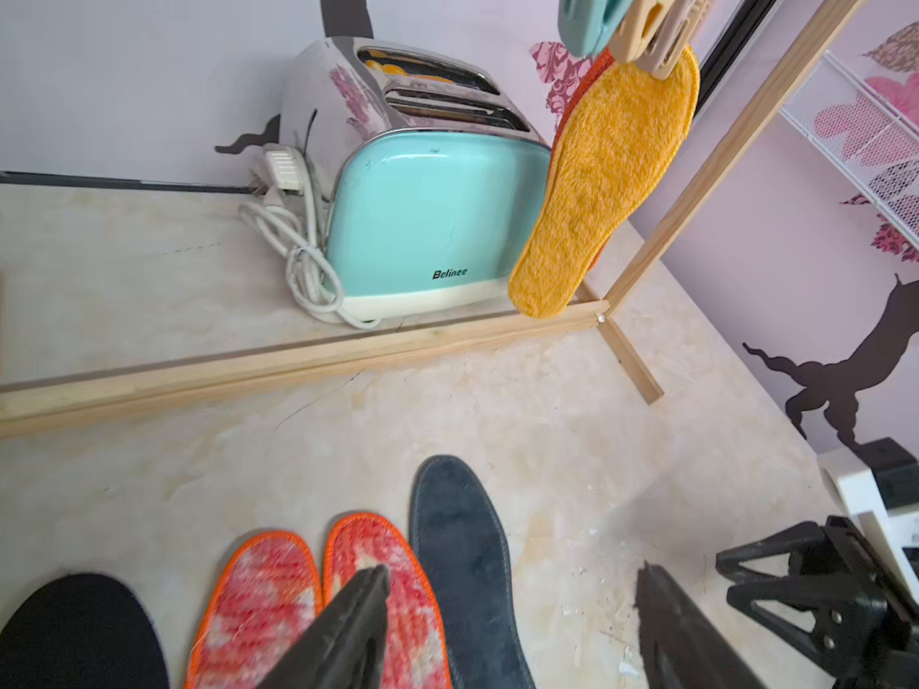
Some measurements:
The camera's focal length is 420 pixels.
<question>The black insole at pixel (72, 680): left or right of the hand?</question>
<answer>Left</answer>
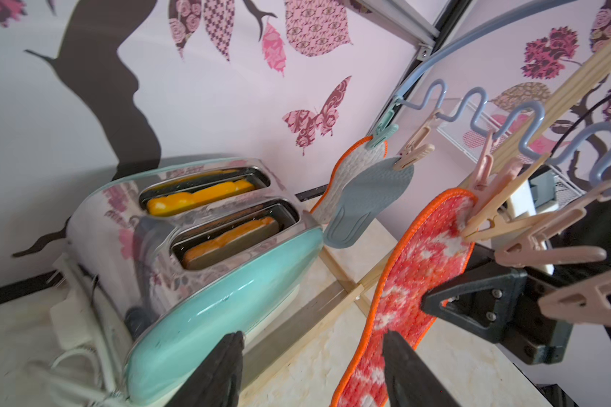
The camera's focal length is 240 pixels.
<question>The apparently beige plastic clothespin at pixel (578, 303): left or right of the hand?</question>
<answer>Right</answer>
